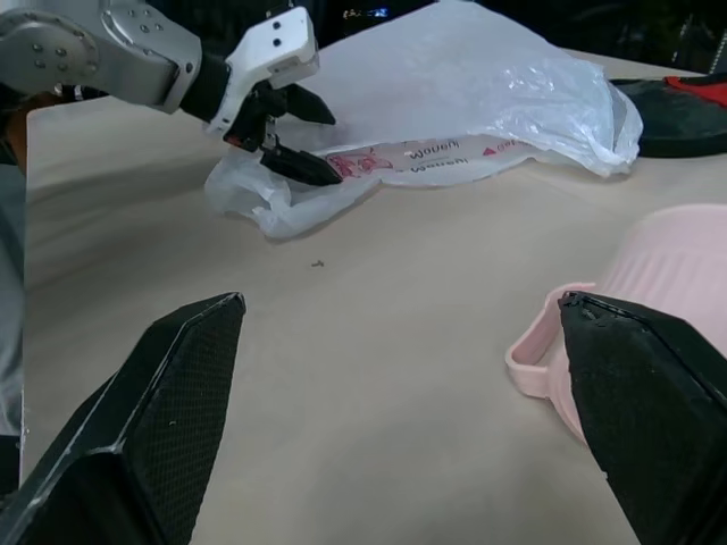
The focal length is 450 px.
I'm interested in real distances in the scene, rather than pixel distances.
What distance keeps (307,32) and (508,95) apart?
0.193 metres

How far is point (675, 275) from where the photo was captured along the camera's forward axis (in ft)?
0.534

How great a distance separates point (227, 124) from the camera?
32.6 cm

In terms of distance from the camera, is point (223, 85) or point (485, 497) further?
point (223, 85)

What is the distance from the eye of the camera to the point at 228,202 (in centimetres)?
35.5

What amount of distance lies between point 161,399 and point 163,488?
0.013 m

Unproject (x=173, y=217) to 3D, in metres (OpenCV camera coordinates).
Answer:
(-0.148, -0.044, 0.359)

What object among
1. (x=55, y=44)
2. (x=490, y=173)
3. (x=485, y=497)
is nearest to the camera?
(x=485, y=497)

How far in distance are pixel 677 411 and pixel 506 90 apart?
0.393 meters

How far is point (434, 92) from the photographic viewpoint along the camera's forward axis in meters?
0.417

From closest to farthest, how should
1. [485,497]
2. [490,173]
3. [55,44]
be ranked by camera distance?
[485,497], [55,44], [490,173]

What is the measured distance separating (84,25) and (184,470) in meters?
0.299

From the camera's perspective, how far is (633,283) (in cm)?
17.0

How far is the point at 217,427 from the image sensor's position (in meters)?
0.083

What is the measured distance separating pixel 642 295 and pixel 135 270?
11.57 inches

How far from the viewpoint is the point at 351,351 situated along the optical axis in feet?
0.743

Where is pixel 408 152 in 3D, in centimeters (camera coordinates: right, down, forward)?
(4.3, -10.1, 37.6)

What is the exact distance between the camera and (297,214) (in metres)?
0.326

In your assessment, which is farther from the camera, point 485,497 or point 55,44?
point 55,44

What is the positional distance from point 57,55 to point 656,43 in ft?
3.380

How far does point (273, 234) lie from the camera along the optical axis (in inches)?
12.65

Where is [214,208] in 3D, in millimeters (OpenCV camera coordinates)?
(-116, -52, 362)

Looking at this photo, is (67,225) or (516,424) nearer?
(516,424)
